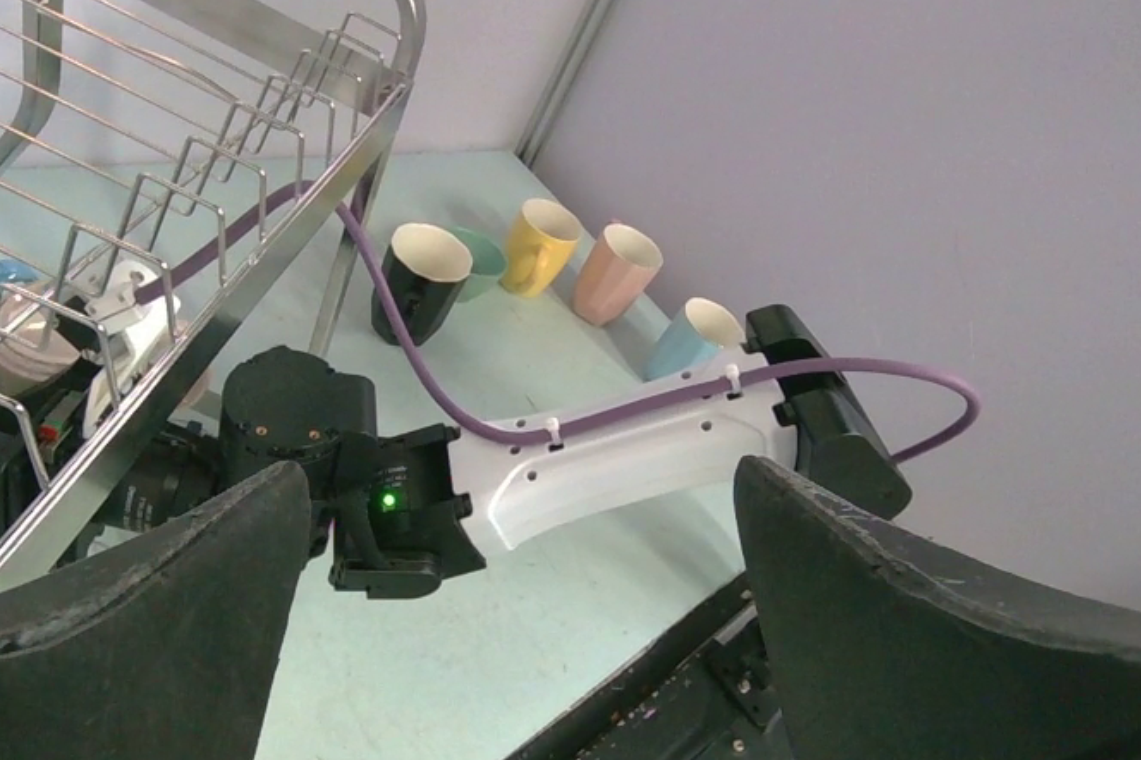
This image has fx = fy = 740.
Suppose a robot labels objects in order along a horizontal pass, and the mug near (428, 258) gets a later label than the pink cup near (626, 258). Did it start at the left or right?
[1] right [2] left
1
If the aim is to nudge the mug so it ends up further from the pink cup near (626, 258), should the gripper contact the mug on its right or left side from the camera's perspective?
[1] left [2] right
2
